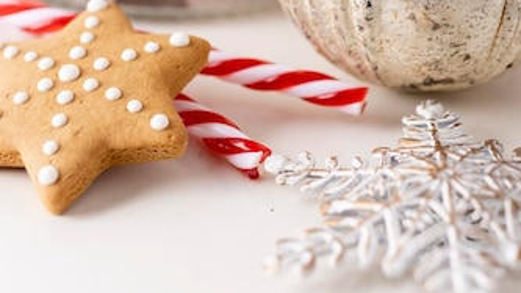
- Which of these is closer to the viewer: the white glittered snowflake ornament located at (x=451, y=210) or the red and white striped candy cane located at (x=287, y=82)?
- The white glittered snowflake ornament
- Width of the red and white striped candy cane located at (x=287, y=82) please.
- 0.6 cm
